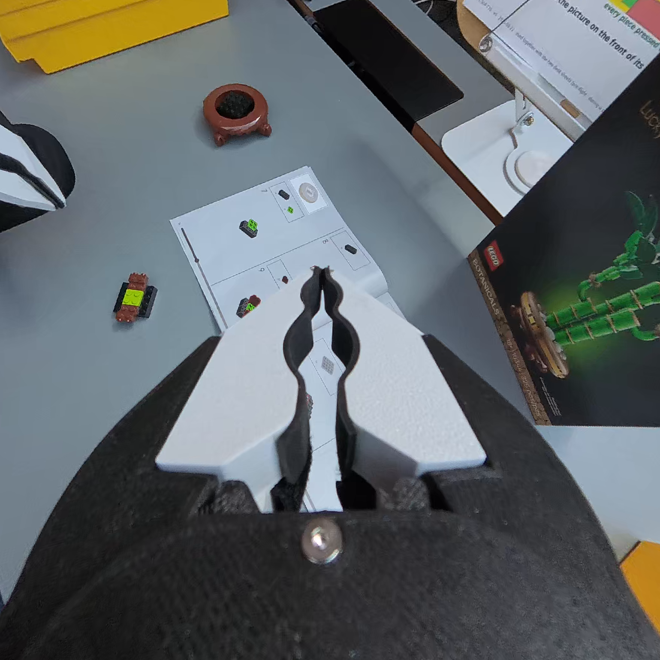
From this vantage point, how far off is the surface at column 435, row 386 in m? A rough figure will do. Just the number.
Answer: 0.08
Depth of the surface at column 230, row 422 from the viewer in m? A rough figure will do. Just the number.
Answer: 0.07
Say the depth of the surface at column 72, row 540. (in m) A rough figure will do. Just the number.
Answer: 0.06
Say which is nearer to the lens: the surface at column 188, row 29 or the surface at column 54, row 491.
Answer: surface at column 54, row 491
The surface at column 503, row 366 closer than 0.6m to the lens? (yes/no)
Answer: Yes.
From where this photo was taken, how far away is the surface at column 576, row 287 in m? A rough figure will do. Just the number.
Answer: 0.26
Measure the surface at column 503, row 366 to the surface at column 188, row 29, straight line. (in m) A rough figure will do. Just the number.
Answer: 0.62
